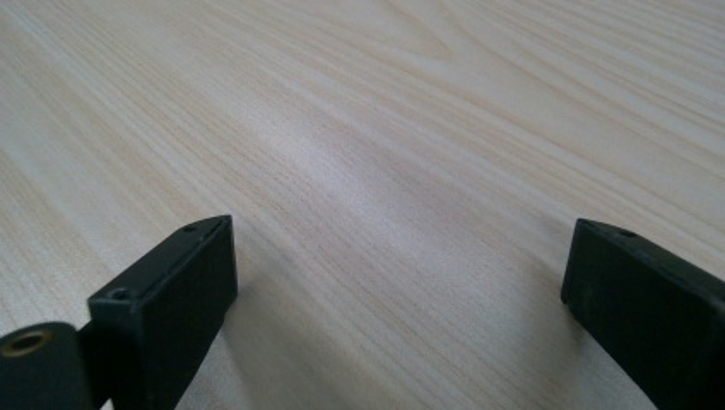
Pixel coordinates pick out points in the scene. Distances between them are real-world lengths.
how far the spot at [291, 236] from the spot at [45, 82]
The vector from the spot at [291, 236] to the spot at [45, 82] has a length of 0.12 meters.

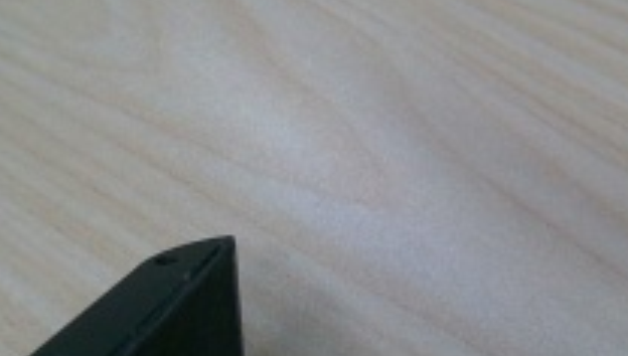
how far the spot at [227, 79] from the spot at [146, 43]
The vector from the spot at [227, 79] to the spot at [146, 43] has a length of 0.02 meters.

